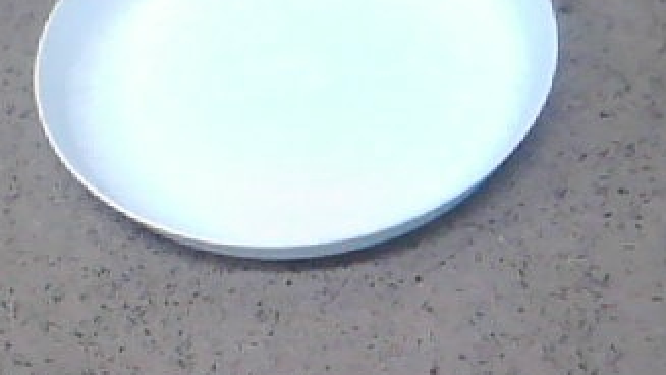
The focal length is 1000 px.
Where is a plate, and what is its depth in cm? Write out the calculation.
Pixel: (294, 68)
Edge pixels: (35, 68), (555, 68)
Size in the image = 555 - 35 = 520 px
Real size ≈ 18.2 cm
Depth = focal length · real size / size in the image = 1000 · 18.2 / 520 = 35.0 cm
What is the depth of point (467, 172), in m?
0.333
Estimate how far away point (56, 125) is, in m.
0.343
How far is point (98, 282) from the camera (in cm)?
32.6
